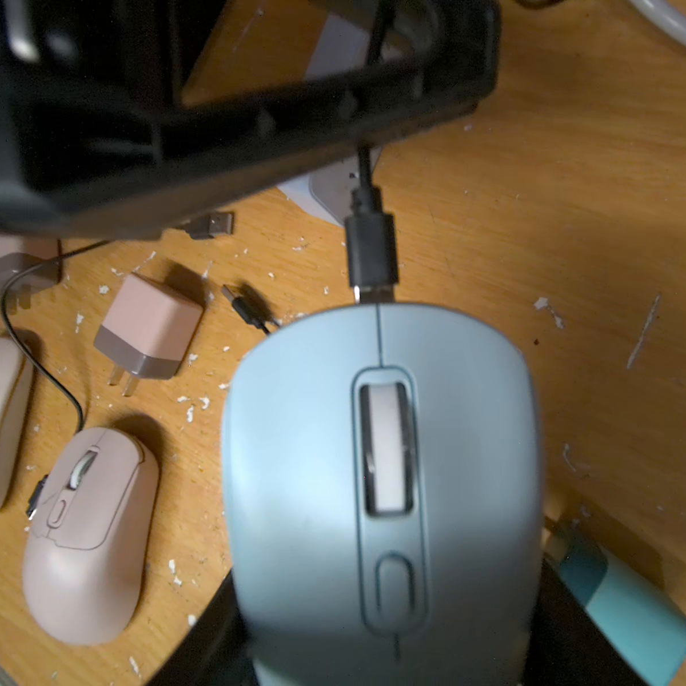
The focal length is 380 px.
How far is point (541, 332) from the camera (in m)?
0.17
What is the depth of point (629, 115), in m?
0.17
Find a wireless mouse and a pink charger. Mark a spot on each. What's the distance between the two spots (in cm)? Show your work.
Wireless mouse: pixel (95, 498), depth ≈ 19.5 cm
Pink charger: pixel (148, 327), depth ≈ 20.4 cm
Difference across the image ≈ 8.5 cm
Depth difference = 20.4 - 19.5 = 0.9 cm
Straight-line distance = √(difference across the image² + depth difference²) = √(8.5² + 0.9²) = 8.5 cm
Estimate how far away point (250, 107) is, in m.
0.06
